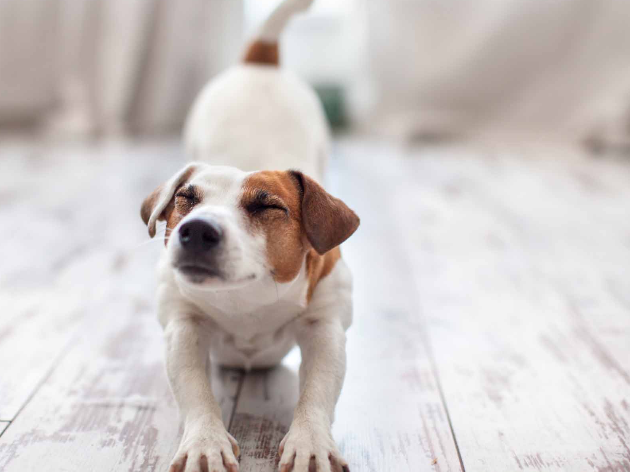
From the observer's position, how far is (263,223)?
1.05m

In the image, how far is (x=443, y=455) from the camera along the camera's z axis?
1.06 metres

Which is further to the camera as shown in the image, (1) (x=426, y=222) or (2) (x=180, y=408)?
(1) (x=426, y=222)

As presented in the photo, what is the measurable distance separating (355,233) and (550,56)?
6.45 ft

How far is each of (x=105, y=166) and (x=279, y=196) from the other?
7.35 ft

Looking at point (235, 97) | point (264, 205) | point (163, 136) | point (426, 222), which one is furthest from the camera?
point (163, 136)

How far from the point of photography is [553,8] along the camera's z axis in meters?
3.65

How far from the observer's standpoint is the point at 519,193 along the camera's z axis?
8.98 feet

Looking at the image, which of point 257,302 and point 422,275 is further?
point 422,275

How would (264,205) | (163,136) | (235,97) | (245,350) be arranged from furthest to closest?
(163,136) → (235,97) → (245,350) → (264,205)

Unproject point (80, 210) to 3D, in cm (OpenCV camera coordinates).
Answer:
(-76, -8, 243)

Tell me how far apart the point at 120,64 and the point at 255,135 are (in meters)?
2.41

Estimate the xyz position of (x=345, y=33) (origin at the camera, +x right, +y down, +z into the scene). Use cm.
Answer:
(16, -109, 408)

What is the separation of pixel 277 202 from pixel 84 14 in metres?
3.16

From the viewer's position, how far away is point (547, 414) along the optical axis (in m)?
1.19

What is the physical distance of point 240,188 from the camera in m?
1.07

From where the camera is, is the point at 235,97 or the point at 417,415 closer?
the point at 417,415

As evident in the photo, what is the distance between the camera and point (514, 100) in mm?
3784

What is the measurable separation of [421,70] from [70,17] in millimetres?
1791

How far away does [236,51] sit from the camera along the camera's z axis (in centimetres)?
386

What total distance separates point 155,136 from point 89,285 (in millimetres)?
2222

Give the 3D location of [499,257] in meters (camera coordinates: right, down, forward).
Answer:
(0.49, 0.06, 2.03)

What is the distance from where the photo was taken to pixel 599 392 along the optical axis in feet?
4.15
